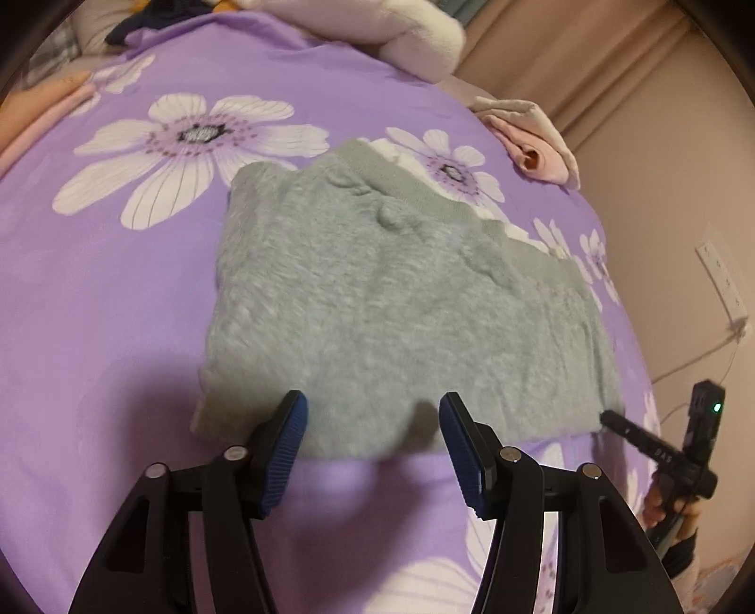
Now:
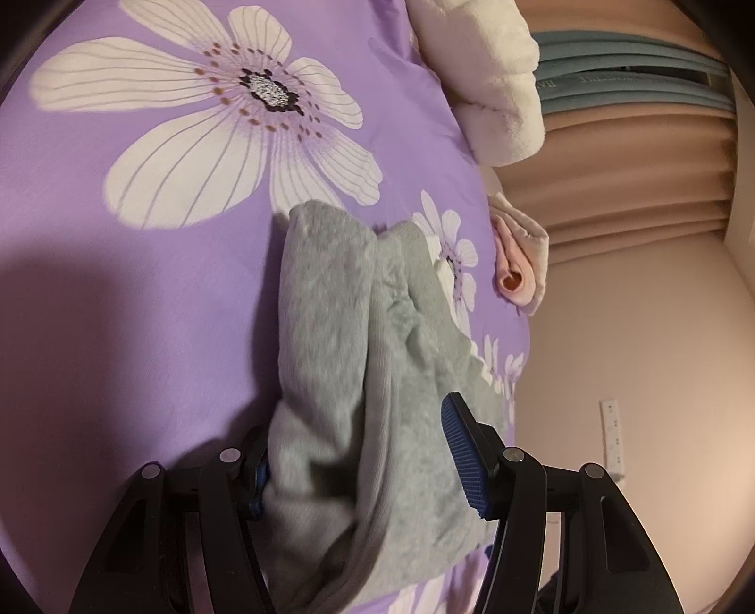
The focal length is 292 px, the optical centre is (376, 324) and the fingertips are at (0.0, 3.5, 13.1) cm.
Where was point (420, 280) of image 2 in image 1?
[378, 174]
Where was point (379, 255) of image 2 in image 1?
[312, 173]
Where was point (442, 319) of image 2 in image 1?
[424, 196]
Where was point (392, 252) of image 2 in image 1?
[327, 162]
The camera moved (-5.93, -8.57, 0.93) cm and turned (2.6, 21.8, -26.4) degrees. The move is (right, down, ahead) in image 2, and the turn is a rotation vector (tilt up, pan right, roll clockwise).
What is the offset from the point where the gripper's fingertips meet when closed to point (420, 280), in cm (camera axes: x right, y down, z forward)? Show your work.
Match in image 1: (378, 174)
Lens distortion: too large to triangulate
Depth by eye ≈ 19.9 cm
Right of the camera = (x - centre x) × depth / focal length = (420 - 376) × 19.9 / 292 = 3.0 cm
Down from the camera = (y - centre y) × depth / focal length = (280 - 324) × 19.9 / 292 = -3.0 cm
Offset = (right, down, depth) - fingertips = (3.0, -3.0, 19.9) - (0.0, 3.5, 13.1) = (3.0, -6.5, 6.8) cm
If I closed now, would that point be between the fingertips? no
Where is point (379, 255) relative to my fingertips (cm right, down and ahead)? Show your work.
Match in image 1: (312, 173)
Lens distortion: too large to triangulate
Depth by eye ≈ 15.6 cm
Right of the camera = (x - centre x) × depth / focal length = (379 - 376) × 15.6 / 292 = 0.2 cm
Down from the camera = (y - centre y) × depth / focal length = (255 - 324) × 15.6 / 292 = -3.7 cm
Offset = (right, down, depth) - fingertips = (0.2, -3.7, 15.6) - (0.0, 3.5, 13.1) = (0.2, -7.2, 2.5) cm
If I closed now, would that point be between the fingertips? no
